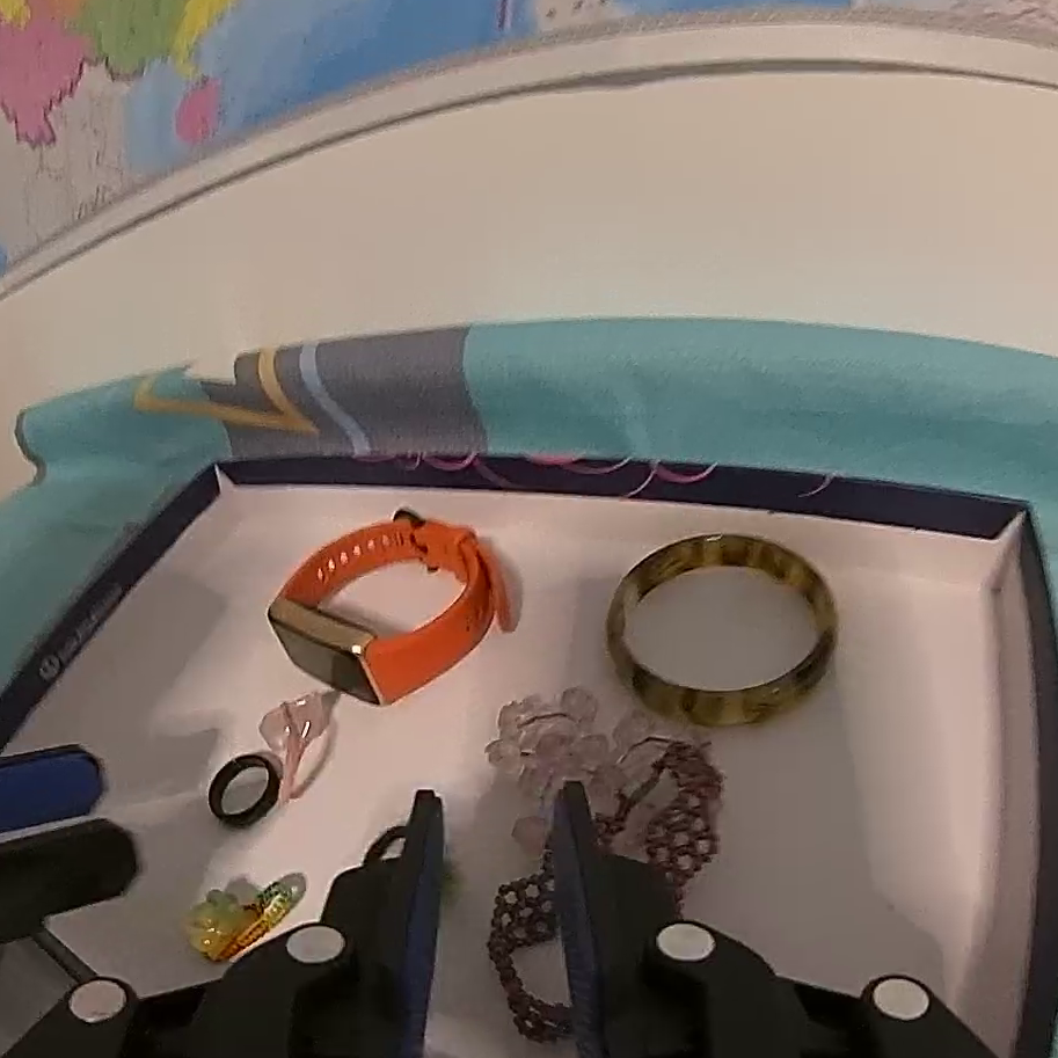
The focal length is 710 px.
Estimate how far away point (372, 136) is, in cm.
22.9
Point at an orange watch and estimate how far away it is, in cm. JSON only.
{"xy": [376, 668], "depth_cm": 18.5}
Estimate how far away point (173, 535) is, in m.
0.27
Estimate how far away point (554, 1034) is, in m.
0.12
